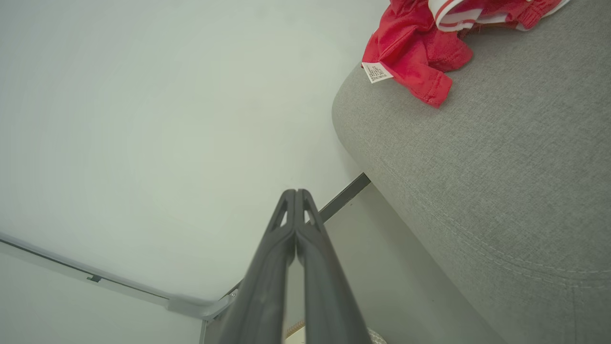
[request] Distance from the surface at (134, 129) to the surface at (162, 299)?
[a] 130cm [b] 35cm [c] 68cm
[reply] [c] 68cm
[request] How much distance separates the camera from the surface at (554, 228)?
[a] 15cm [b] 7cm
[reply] [a] 15cm
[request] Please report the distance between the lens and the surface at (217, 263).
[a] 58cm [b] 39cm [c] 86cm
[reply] [c] 86cm
